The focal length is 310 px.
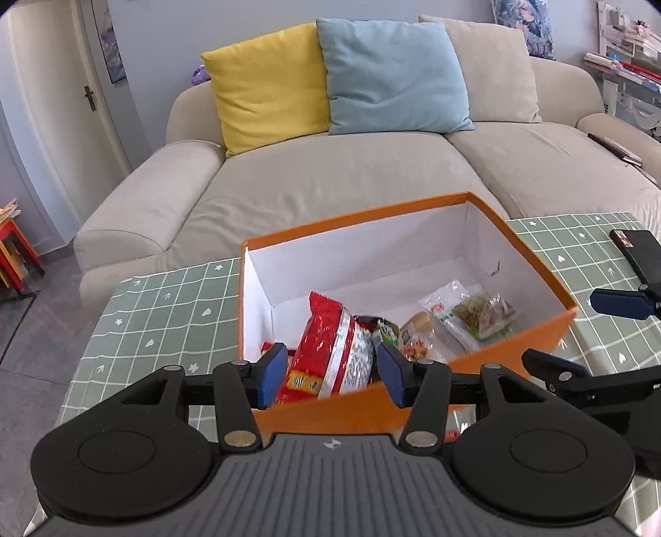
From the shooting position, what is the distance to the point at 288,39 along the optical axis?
2.427ft

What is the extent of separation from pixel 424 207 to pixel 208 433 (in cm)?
36.4

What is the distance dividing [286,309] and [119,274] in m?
0.455

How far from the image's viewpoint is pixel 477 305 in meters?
0.288

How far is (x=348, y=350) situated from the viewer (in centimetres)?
27.5

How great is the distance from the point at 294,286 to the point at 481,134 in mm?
737

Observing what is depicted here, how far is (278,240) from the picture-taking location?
349 millimetres

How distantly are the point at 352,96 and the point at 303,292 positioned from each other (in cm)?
68.0

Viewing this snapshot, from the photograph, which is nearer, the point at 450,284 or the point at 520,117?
the point at 450,284

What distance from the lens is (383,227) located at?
0.366m

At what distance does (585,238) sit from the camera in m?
0.417

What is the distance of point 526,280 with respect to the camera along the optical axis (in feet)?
0.915

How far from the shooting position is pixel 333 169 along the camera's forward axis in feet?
2.242

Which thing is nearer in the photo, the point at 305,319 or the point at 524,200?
the point at 305,319

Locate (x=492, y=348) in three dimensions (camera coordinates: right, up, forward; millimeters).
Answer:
(114, -51, 195)

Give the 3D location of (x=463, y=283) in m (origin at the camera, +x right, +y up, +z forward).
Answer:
(0.176, -0.010, 0.388)

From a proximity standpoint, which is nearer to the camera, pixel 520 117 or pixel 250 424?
pixel 250 424
